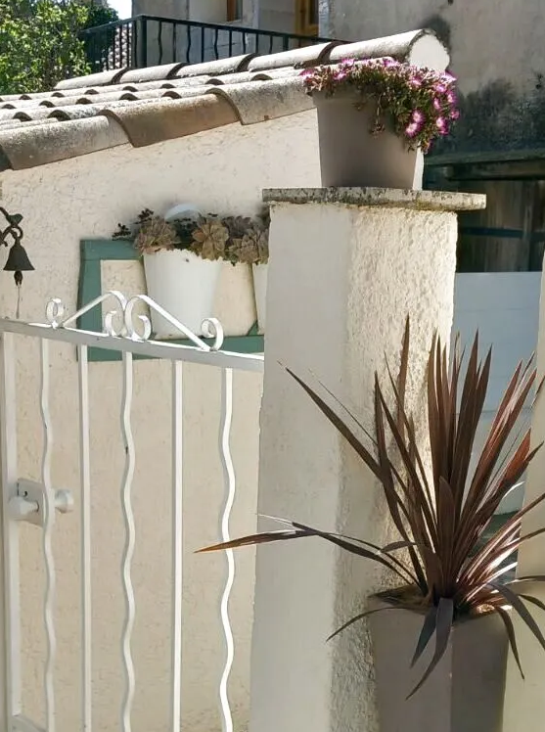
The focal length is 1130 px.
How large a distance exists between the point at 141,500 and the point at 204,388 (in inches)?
19.5

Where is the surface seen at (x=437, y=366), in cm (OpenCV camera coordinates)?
(32, 0, 218)

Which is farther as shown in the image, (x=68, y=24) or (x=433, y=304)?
(x=68, y=24)

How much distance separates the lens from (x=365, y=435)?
227 centimetres

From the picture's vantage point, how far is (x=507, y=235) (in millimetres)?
9325

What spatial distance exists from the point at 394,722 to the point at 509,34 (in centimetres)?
797

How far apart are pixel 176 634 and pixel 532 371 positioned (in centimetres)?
117

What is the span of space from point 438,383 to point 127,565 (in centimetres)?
115

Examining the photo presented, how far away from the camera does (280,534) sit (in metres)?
2.23

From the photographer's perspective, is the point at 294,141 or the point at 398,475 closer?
the point at 398,475

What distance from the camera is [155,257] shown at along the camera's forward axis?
4.14m

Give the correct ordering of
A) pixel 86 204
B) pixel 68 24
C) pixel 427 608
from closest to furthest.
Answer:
1. pixel 427 608
2. pixel 86 204
3. pixel 68 24

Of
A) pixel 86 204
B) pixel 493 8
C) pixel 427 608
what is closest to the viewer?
pixel 427 608

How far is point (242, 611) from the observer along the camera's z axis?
4.49 meters

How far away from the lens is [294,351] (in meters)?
2.35

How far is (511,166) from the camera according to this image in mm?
9260

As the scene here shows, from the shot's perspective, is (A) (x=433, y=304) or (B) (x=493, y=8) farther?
(B) (x=493, y=8)

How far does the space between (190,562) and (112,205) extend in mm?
1360

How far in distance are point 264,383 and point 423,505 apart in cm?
47

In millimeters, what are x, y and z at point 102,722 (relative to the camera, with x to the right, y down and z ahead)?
(-637, 1339, 4252)

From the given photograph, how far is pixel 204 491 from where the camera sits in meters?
4.39

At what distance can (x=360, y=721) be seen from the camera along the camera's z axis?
7.54 ft

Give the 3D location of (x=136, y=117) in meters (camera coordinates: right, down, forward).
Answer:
(-0.46, -0.84, 3.98)
